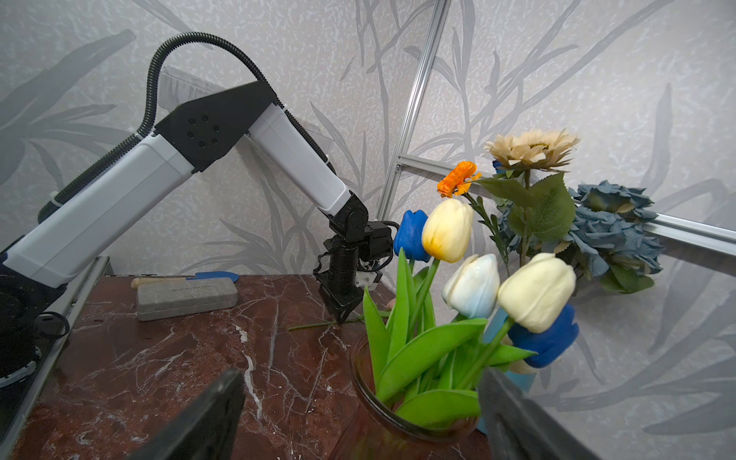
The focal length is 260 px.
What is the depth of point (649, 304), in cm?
42.4
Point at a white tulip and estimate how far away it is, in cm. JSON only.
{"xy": [471, 288], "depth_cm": 16.7}
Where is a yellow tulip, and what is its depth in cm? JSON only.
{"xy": [446, 235], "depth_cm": 19.0}
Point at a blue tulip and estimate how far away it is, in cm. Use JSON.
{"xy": [407, 240], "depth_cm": 21.2}
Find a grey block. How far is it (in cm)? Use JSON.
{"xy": [177, 298], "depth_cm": 47.6}
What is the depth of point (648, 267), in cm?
34.5
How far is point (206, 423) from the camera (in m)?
0.072
